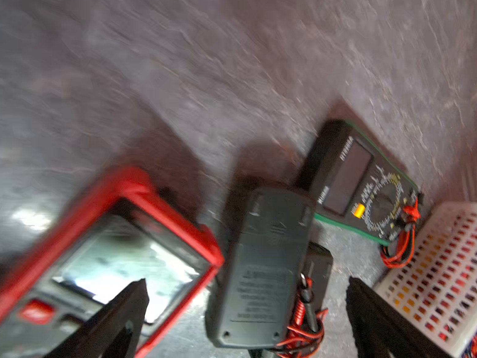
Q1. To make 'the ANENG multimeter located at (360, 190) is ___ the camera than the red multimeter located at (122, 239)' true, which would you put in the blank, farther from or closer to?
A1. farther from

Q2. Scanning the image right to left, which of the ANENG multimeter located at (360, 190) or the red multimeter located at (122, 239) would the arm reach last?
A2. the red multimeter

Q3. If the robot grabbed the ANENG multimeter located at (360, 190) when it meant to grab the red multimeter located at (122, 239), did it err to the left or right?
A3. right

